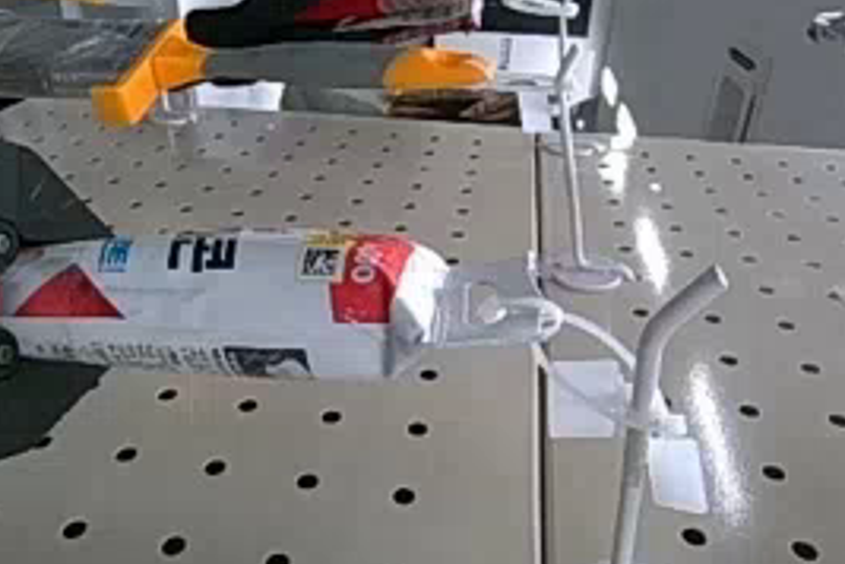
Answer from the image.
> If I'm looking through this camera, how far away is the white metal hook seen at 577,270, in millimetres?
314mm
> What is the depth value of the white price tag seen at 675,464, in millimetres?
211mm
